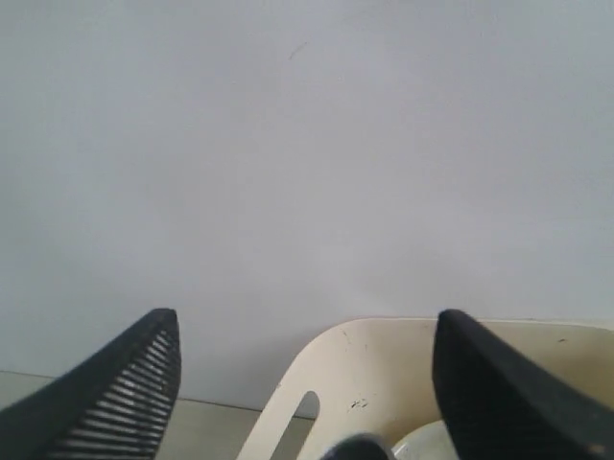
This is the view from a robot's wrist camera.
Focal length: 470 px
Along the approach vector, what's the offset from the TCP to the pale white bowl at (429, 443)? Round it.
That'd be 18 cm.
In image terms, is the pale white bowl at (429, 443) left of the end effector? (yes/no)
no
